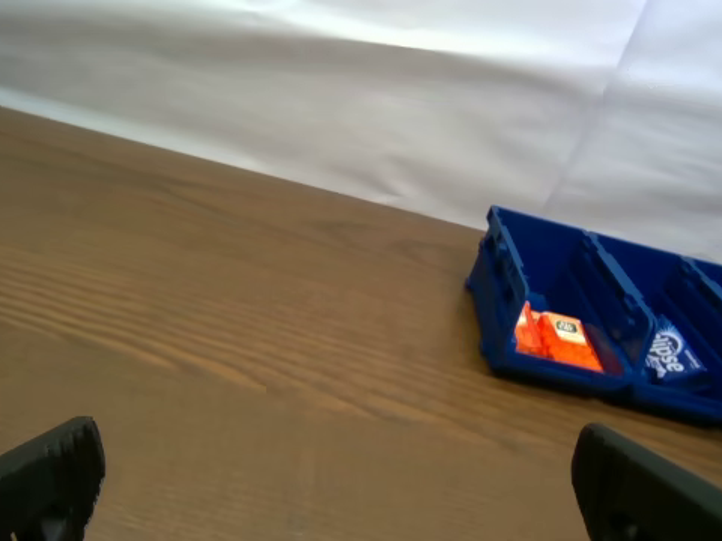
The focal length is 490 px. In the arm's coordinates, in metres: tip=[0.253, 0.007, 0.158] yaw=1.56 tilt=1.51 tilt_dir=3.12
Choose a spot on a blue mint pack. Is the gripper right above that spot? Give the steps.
Blue mint pack: at (677, 370)
Going straight down, the gripper lands: below the picture
Error right in the picture ~ 0.289 m
Error up in the picture ~ 0.235 m
Picture right, in the arm's axes = (cos(yaw), sin(yaw)) = (cos(1.56), sin(1.56)) = (0.011, 1.000)
Picture up, in the arm's axes = (-sin(yaw), cos(yaw)) = (-1.000, 0.011)
Move = error right * picture right + error up * picture up = 0.289 * (0.011, 1.000) + 0.235 * (-1.000, 0.011) = (-0.232, 0.292) m
Goal = tip + move = (0.253, 0.007) + (-0.232, 0.292) = (0.021, 0.299) m
Distance to move = sqrt((-0.232)**2 + 0.292**2) = 0.373 m
Lined up (within 0.02 m)? 0.373 >= 0.02, so no
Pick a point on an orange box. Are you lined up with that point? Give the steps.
Orange box: at (564, 338)
Going straight down, the gripper lands: below the picture
Error right in the picture ~ 0.204 m
Error up in the picture ~ 0.251 m
Picture right, in the arm's axes = (cos(yaw), sin(yaw)) = (cos(1.56), sin(1.56)) = (0.011, 1.000)
Picture up, in the arm's axes = (-sin(yaw), cos(yaw)) = (-1.000, 0.011)
Move = error right * picture right + error up * picture up = 0.204 * (0.011, 1.000) + 0.251 * (-1.000, 0.011) = (-0.249, 0.207) m
Goal = tip + move = (0.253, 0.007) + (-0.249, 0.207) = (0.004, 0.214) m
Distance to move = sqrt((-0.249)**2 + 0.207**2) = 0.324 m
Lined up (within 0.02 m)? 0.324 >= 0.02, so no
